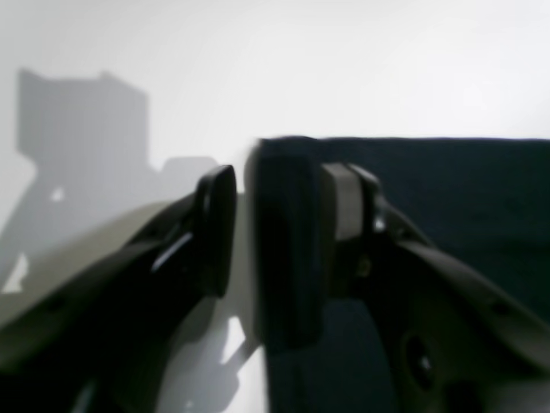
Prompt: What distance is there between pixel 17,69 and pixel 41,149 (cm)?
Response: Around 3.6 centimeters.

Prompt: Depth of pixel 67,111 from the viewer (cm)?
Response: 13.8 centimeters or so.

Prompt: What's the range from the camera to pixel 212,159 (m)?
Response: Approximately 0.147 meters.

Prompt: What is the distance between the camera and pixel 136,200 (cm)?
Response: Somewhere near 14.0 centimeters.

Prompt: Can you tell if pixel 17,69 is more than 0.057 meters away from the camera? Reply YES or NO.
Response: YES.

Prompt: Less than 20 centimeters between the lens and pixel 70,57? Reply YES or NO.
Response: YES.

